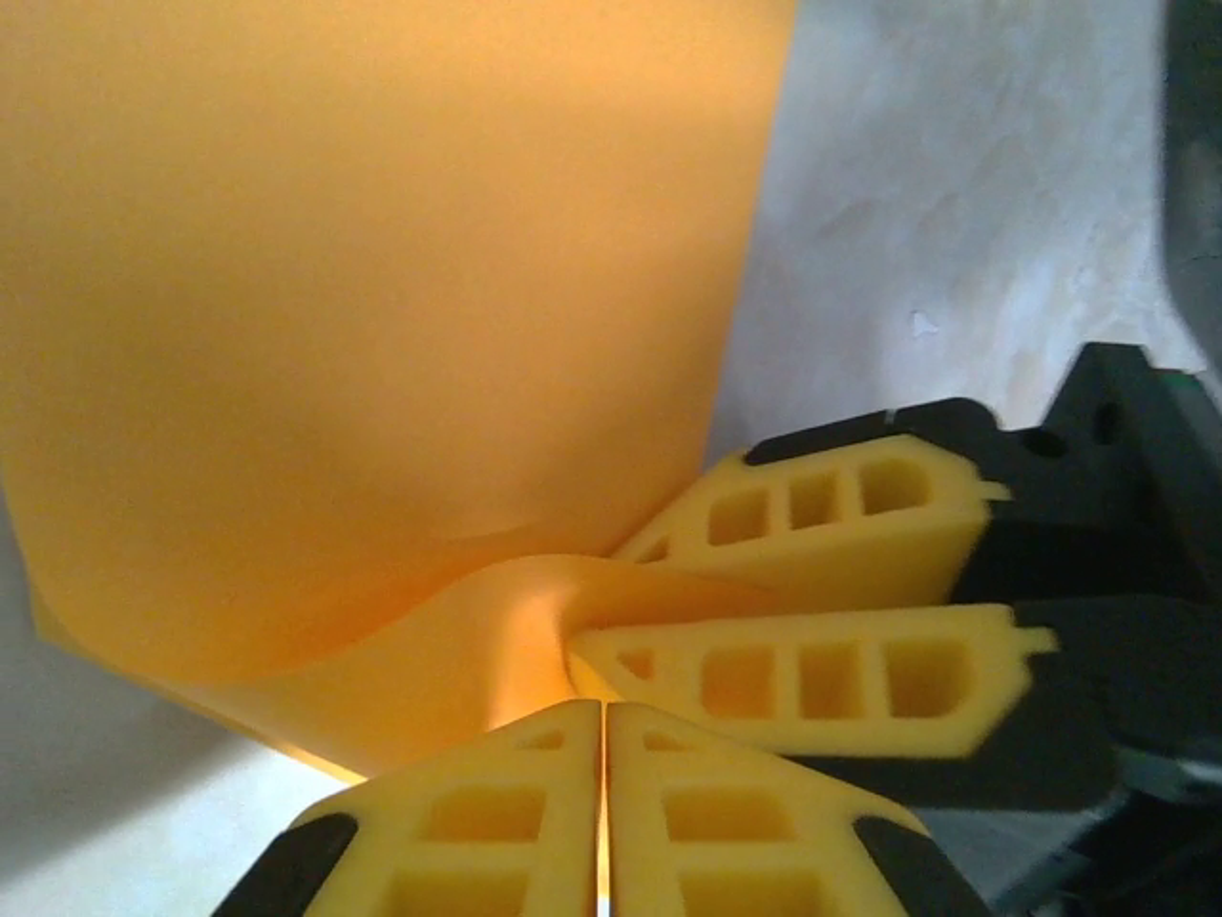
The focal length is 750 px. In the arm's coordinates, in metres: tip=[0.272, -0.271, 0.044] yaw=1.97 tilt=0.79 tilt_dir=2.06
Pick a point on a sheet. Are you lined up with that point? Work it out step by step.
Sheet: at (382, 287)
Spot straight below the gripper: (495, 660)
Error right in the image: about -0.009 m
Error up in the image: about 0.053 m
Image right, in the arm's axes = (cos(yaw), sin(yaw)) = (cos(1.97), sin(1.97)) = (-0.389, 0.921)
Image up, in the arm's axes = (-sin(yaw), cos(yaw)) = (-0.921, -0.389)
Move = error right * image right + error up * image up = -0.009 * (-0.389, 0.921) + 0.053 * (-0.921, -0.389) = (-0.045, -0.029) m
New position = tip + move = (0.272, -0.271) + (-0.045, -0.029) = (0.227, -0.300) m
Length of the move = sqrt((-0.045)^2 + (-0.029)^2) = 0.054 m
Lined up (within 0.02 m)? 0.054 >= 0.02, so no
